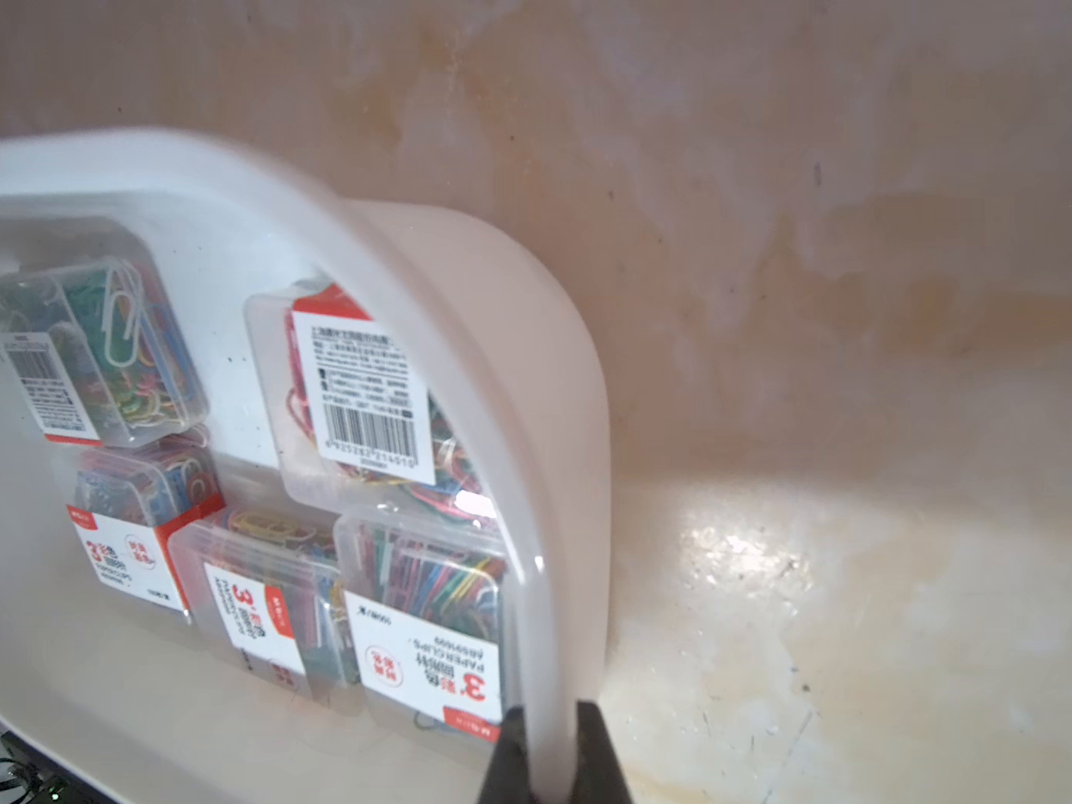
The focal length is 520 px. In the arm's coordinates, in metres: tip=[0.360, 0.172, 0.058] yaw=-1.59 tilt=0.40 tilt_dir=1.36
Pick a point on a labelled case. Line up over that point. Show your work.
Labelled case: at (83, 321)
Going straight down, the gripper lands at: (622, 589)
Gap right in the image ≈ -0.162 m
Gap up in the image ≈ 0.057 m
Image right, in the arm's axes = (cos(yaw), sin(yaw)) = (cos(-1.59), sin(-1.59)) = (-0.019, -1.000)
Image up, in the arm's axes = (-sin(yaw), cos(yaw)) = (1.000, -0.019)
Move = gap right × image right + gap up × image up = -0.162 × (-0.019, -1.000) + 0.057 × (1.000, -0.019) = (0.060, 0.161) m
New position = tip + move = (0.360, 0.172) + (0.060, 0.161) = (0.420, 0.333) m
Length of the move = √(0.060² + 0.161²) = 0.172 m
Lined up before the move (within 0.02 m)? 0.172 ≥ 0.02, so no
